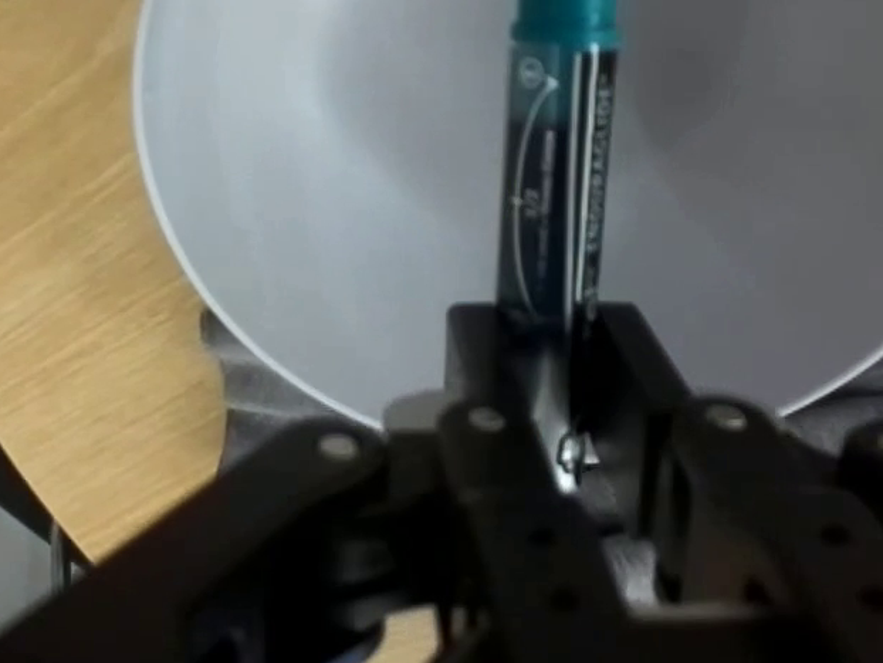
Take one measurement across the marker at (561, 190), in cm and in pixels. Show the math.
Real size ≈ 1.5 cm
Edges: (504, 188), (604, 193)
Size in the image = √((604 - 504)² + (193 - 188)²) = 100 px
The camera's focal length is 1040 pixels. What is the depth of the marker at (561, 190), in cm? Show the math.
Distance = focal length · real size / size in the image = 1040 · 1.5 / 100 = 15.6 cm
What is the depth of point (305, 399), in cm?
31.9
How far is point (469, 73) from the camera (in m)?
0.260
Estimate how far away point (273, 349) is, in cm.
23.8
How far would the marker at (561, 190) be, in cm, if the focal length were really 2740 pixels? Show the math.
Distance = focal length · real size / size in the image = 2740 · 1.5 / 100 = 41.1 cm
